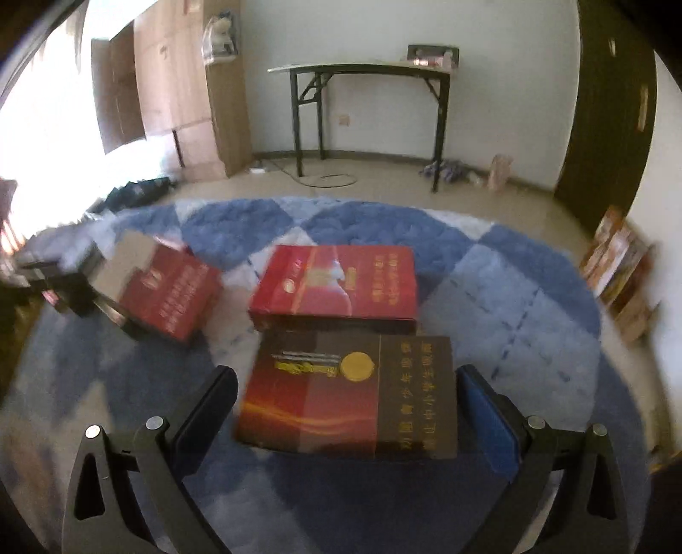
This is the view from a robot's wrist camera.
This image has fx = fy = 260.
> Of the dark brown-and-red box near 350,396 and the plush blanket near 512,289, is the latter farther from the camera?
yes
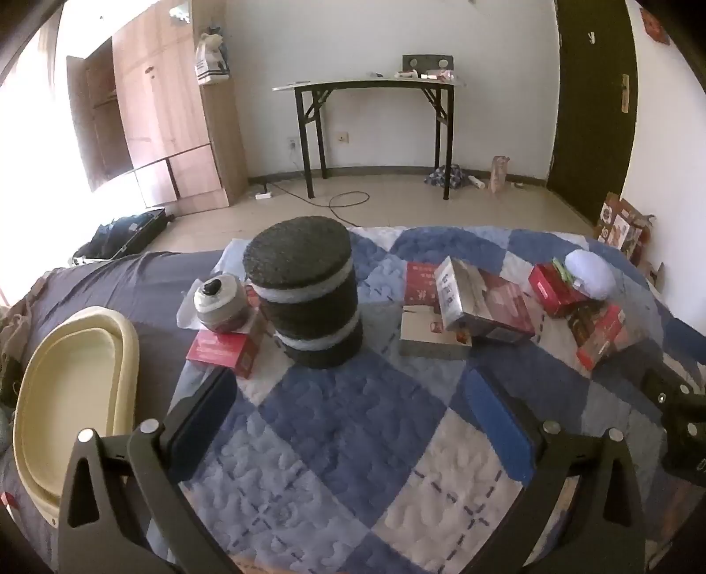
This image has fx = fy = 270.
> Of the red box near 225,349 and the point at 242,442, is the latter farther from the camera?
no
